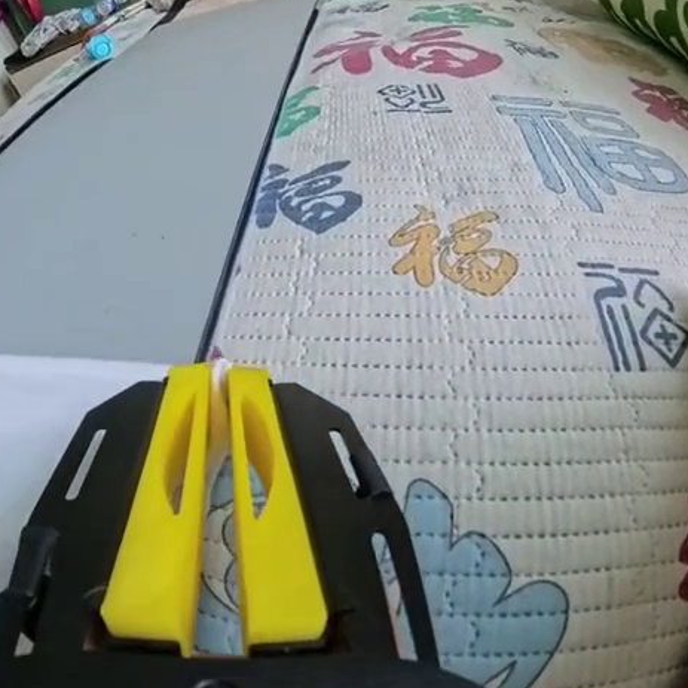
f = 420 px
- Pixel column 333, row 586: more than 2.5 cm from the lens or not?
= Yes.
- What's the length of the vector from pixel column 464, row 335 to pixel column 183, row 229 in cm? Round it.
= 20
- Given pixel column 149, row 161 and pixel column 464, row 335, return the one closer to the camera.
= pixel column 464, row 335
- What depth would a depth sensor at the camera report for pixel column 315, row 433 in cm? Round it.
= 10
